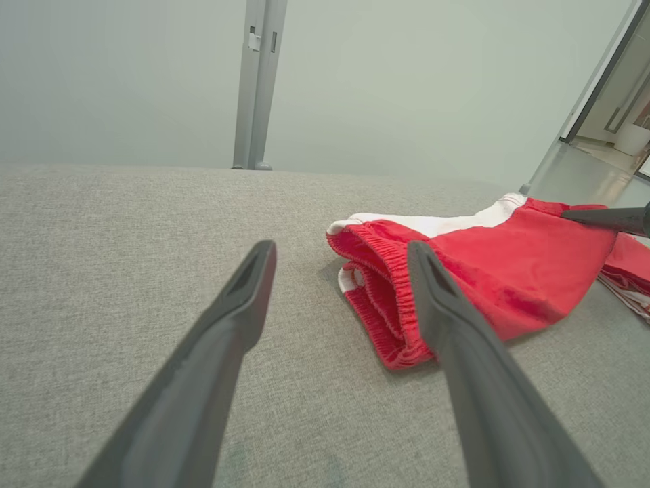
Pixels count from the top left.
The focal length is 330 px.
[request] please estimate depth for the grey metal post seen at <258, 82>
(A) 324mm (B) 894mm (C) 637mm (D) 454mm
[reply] C
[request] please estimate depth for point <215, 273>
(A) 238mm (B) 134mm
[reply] A
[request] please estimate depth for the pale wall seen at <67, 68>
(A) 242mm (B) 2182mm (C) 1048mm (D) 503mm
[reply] D
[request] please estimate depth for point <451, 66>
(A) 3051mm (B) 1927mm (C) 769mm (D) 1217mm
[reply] C
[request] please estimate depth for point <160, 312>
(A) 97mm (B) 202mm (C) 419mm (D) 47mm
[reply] B
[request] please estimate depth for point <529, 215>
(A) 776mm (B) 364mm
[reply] B
